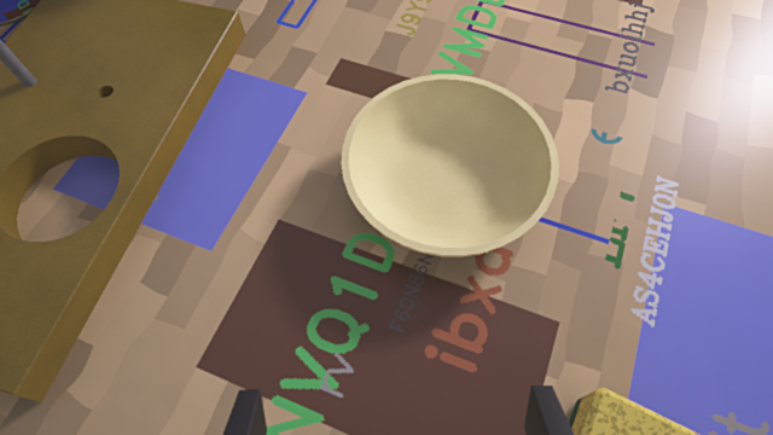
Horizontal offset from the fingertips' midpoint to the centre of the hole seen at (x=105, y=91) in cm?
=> 19.8
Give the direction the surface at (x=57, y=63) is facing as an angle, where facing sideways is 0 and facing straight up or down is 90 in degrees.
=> 90
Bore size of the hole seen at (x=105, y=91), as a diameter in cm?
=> 0.7
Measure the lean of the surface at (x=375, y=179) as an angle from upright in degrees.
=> 51
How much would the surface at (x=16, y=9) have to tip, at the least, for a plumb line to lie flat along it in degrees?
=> 0
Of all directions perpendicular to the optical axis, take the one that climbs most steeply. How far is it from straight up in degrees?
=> 62
